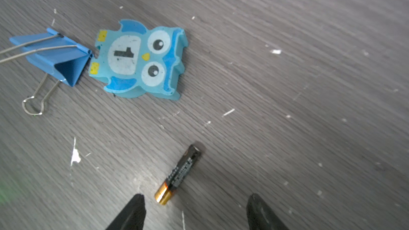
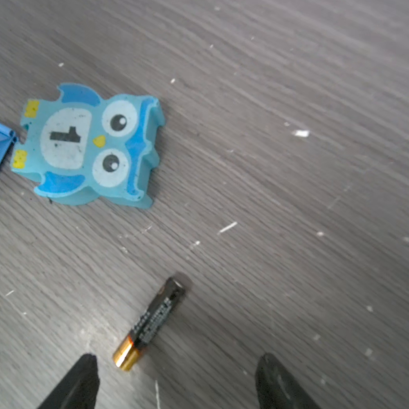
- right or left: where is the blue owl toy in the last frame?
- Left.
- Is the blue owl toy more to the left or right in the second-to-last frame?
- Left.
